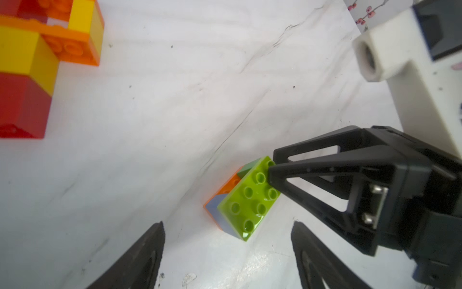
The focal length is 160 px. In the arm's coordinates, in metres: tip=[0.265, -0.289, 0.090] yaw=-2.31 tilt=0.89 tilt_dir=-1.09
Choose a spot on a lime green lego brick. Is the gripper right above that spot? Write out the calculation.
Lime green lego brick: pixel (246, 205)
Going straight down, the gripper lands at: (198, 220)
Gap right in the image ≈ 0.025 m
Gap up in the image ≈ 0.014 m
Image right, in the arm's axes = (cos(yaw), sin(yaw)) = (cos(-2.31), sin(-2.31)) = (-0.674, -0.739)
Image up, in the arm's axes = (-sin(yaw), cos(yaw)) = (0.739, -0.674)
Move = gap right · image right + gap up · image up = 0.025 · (-0.674, -0.739) + 0.014 · (0.739, -0.674) = (-0.007, -0.028) m
Target = tip + move = (0.265, -0.289) + (-0.007, -0.028) = (0.258, -0.317) m
Length of the move = √((-0.007)² + (-0.028)²) = 0.029 m
Lined up (within 0.02 m)? 0.029 ≥ 0.02, so no
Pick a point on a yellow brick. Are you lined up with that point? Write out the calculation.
Yellow brick: pixel (82, 10)
Going straight down, the gripper lands at: (198, 220)
Gap right in the image ≈ -0.128 m
Gap up in the image ≈ 0.177 m
Image right, in the arm's axes = (cos(yaw), sin(yaw)) = (cos(-2.31), sin(-2.31)) = (-0.674, -0.739)
Image up, in the arm's axes = (-sin(yaw), cos(yaw)) = (0.739, -0.674)
Move = gap right · image right + gap up · image up = -0.128 · (-0.674, -0.739) + 0.177 · (0.739, -0.674) = (0.217, -0.025) m
Target = tip + move = (0.265, -0.289) + (0.217, -0.025) = (0.482, -0.314) m
Length of the move = √(0.217² + (-0.025)²) = 0.218 m
Lined up (within 0.02 m)? 0.218 ≥ 0.02, so no
